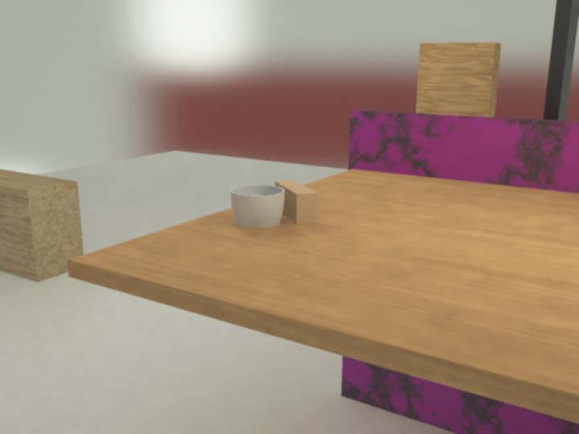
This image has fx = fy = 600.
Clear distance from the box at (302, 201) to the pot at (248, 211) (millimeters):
14
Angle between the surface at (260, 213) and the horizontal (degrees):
82
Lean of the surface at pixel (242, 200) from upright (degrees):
2
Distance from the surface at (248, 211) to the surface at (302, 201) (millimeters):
109
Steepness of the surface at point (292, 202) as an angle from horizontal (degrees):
90
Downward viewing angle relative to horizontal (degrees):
14
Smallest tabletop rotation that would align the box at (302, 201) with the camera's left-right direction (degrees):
70
